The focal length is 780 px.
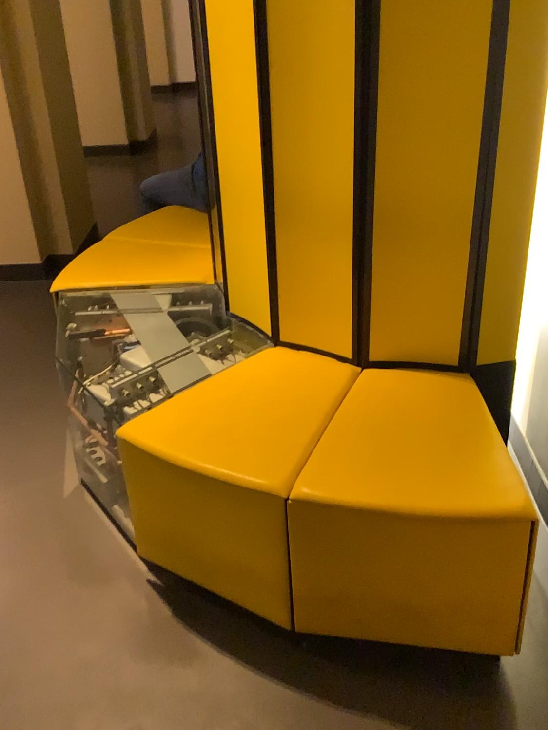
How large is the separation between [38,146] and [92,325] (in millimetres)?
1711

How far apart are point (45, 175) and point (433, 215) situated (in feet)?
8.75

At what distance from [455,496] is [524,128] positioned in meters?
0.90

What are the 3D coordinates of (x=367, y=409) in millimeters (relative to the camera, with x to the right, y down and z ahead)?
(233, 111, 1943)

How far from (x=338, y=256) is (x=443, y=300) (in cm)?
30

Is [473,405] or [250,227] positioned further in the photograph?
[250,227]

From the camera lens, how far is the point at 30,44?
3689mm

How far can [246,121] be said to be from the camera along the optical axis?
213 centimetres

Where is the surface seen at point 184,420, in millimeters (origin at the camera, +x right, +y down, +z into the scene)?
(-223, 138, 1932)

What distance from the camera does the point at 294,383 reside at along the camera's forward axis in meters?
2.06

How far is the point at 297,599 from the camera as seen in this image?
6.00ft

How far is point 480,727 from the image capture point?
5.66 ft

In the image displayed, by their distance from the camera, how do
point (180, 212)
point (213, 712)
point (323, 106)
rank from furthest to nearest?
1. point (180, 212)
2. point (323, 106)
3. point (213, 712)

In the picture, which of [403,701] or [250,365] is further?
[250,365]

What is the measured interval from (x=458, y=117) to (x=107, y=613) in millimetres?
1530

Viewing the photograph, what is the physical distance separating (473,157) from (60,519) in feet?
5.22

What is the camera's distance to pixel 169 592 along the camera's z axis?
2.10 meters

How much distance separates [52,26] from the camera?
375 cm

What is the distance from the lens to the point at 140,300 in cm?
268

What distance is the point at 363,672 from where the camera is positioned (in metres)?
1.86

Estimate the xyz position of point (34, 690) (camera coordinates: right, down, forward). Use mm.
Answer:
(-569, 776, 1839)

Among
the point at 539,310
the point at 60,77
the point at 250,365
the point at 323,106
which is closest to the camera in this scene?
the point at 323,106

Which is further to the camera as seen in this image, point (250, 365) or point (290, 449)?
point (250, 365)
